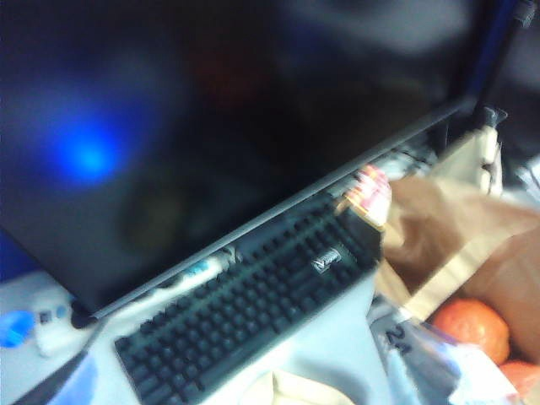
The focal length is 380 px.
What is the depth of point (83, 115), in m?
0.271
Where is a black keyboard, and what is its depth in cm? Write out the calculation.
Location: (182, 353)
Edges: (220, 274), (269, 345)
Size in pixels = sqrt((269 - 220)**2 + (345 - 274)**2) = 86 px
Real size ~ 12.6 cm
Distance from the camera = focal length * real size / size in pixels = 380 * 12.6 / 86 = 55.7 cm
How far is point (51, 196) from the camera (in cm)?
30.0
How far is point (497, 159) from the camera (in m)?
0.583
